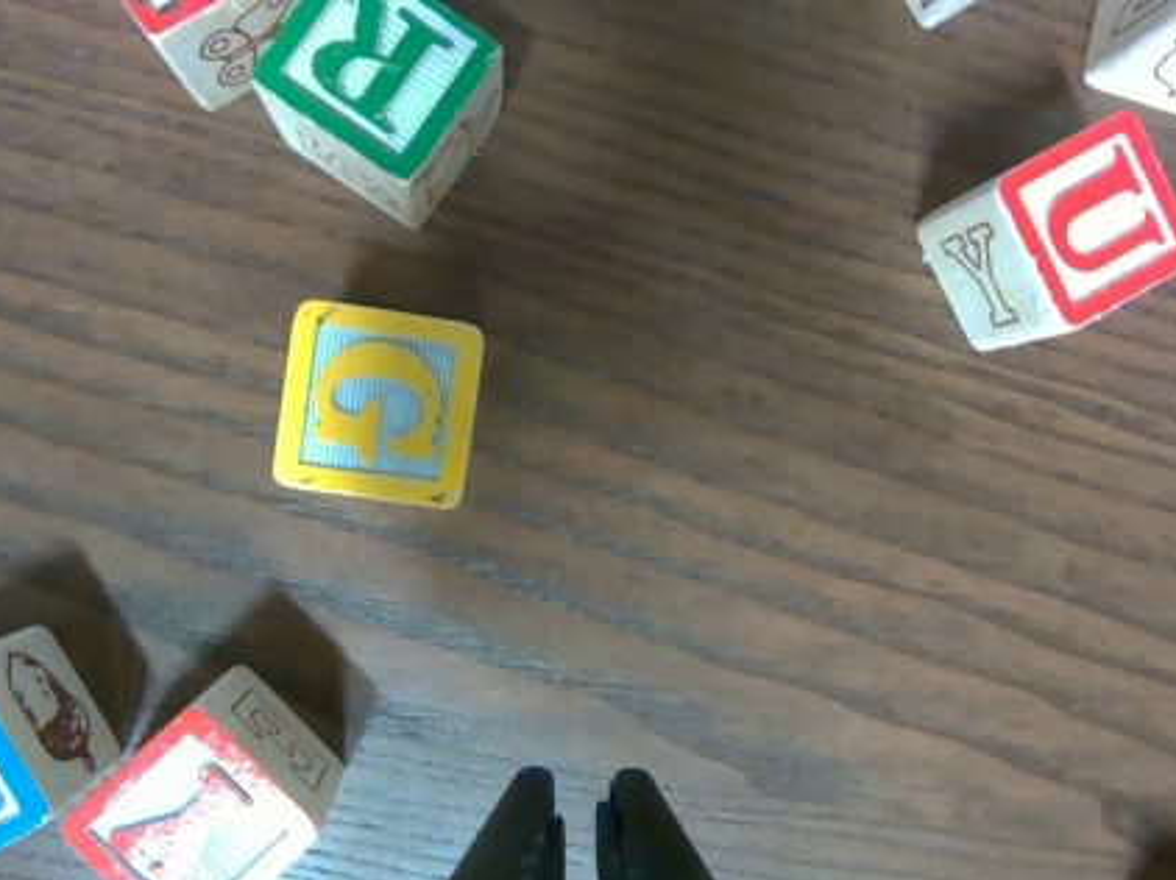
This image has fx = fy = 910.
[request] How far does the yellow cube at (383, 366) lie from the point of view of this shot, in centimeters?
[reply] around 14.4 cm
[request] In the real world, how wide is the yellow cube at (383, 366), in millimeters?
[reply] around 29 mm
